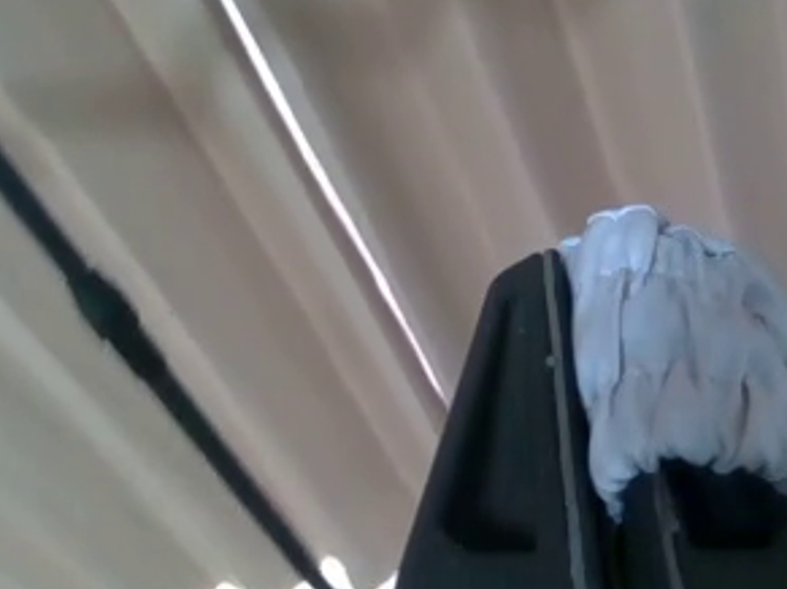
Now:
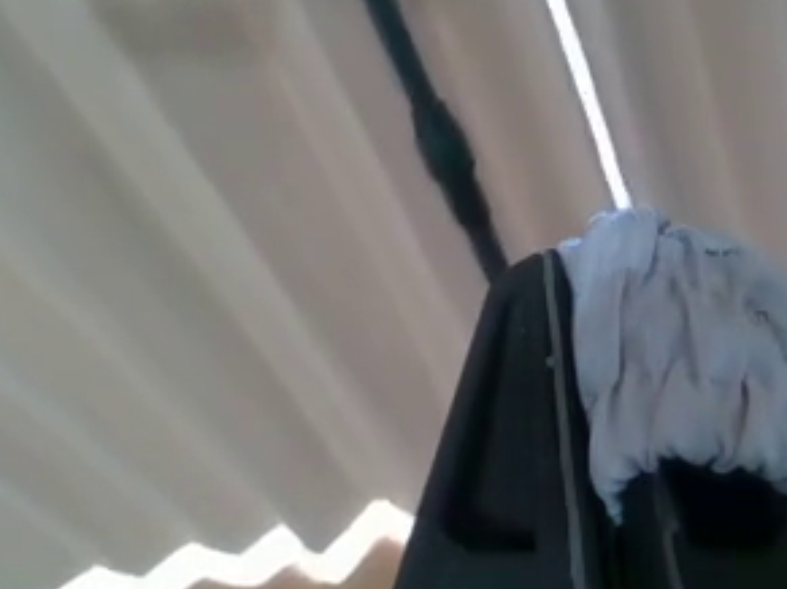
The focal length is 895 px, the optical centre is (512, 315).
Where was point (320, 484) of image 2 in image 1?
[164, 568]
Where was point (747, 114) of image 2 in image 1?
[515, 241]
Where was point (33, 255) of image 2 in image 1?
out of view
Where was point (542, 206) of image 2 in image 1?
[334, 320]
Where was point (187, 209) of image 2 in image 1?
out of view
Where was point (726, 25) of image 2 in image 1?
[478, 163]
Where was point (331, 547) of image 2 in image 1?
out of view
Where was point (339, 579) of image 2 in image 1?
out of view
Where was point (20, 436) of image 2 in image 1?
out of view
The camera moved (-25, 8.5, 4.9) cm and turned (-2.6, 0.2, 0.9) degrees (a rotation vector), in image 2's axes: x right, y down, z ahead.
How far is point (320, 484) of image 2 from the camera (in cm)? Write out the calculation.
Match in image 1: (164, 568)
Lens distortion: small
With the camera's turn undone = (164, 568) rotated by (2.6, -0.2, -0.9) degrees = (168, 530)
Disparity in x = 168 - 320 = -152 px
Pixels from centre = 168 - 512 = -344 px
Depth = (focal length * move right - pixels from centre * move ahead) / disparity = (895 * (-25) - (-344) * 4.9) / (-152) = (-22375 - (-1685.6)) / (-152) = -20689.4 / (-152) = 136.1 cm
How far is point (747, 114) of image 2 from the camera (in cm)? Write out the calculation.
Match in image 1: (515, 241)
Lens distortion: small
With the camera's turn undone = (515, 241) rotated by (2.6, -0.2, -0.9) degrees = (510, 200)
Disparity in x = 510 - 747 = -237 px
Pixels from centre = 510 - 512 = -2 px
Depth = (focal length * move right - pixels from centre * move ahead) / disparity = (895 * (-25) - (-2) * 4.9) / (-237) = (-22375 - (-9.8)) / (-237) = -22365.2 / (-237) = 94.4 cm
